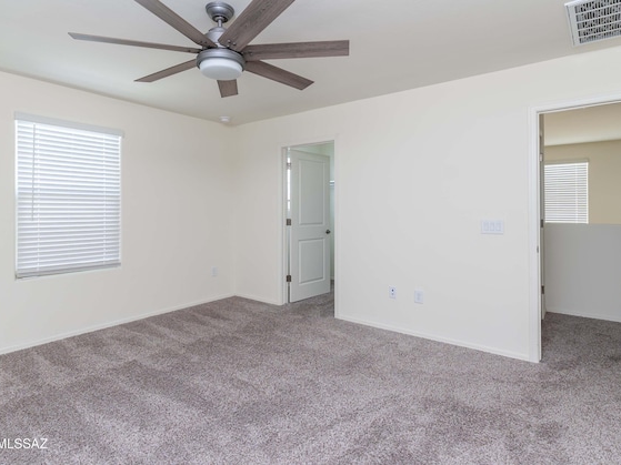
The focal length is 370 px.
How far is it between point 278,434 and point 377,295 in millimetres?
2113

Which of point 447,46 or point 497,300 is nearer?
point 447,46

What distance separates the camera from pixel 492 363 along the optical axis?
2990 mm

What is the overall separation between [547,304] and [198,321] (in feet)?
13.6

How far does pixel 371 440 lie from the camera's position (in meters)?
2.00

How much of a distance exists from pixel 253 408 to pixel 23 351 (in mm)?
2336

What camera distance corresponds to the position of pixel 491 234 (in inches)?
127

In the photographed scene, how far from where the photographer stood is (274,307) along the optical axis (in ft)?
15.3

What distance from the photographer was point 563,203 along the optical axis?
6.51 m

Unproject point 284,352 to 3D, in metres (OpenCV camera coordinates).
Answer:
(-0.22, 1.04, 3.24)

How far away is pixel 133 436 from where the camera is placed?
6.63 feet

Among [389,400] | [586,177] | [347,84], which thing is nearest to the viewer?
[389,400]

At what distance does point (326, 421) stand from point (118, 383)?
60.2 inches

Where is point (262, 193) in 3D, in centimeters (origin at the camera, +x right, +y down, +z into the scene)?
(-63, -51, 492)

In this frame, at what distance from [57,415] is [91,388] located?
1.11 ft

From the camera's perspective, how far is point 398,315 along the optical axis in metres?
3.79

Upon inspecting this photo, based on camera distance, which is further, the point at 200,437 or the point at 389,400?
the point at 389,400

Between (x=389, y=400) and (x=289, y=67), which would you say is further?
(x=289, y=67)

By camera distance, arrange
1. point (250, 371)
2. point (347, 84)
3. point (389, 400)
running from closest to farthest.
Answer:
point (389, 400), point (250, 371), point (347, 84)

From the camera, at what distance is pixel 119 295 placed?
4023 mm

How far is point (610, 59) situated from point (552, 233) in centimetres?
238

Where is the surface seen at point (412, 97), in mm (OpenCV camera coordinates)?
(975, -1295, 3588)

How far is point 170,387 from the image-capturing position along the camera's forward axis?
2590 millimetres
